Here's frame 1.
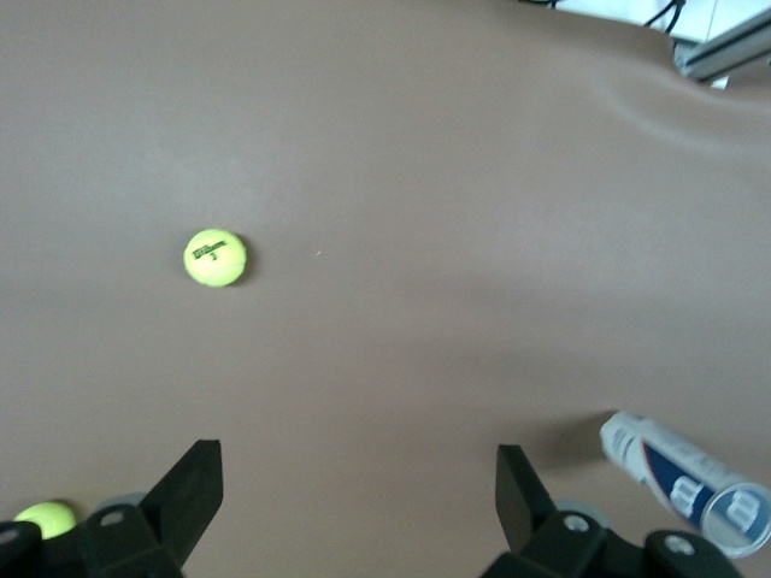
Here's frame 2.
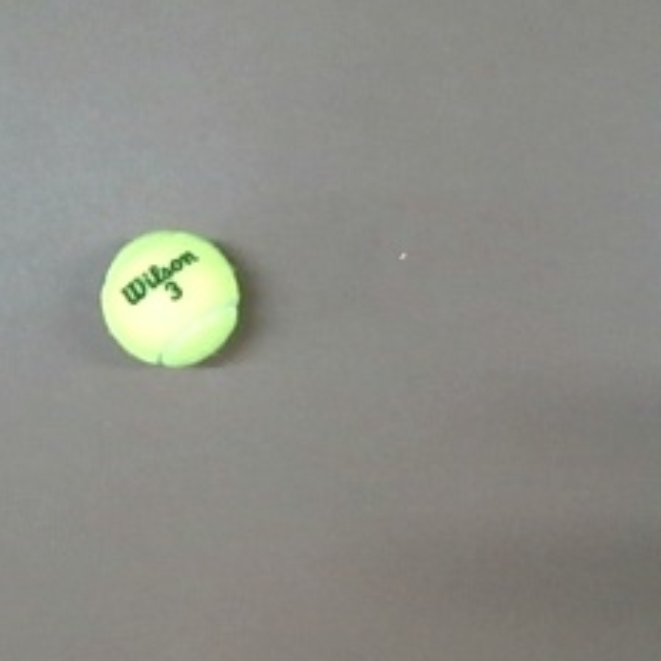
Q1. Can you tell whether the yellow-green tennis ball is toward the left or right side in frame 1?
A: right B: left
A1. B

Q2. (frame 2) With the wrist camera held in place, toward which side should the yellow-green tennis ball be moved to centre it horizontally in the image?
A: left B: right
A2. B

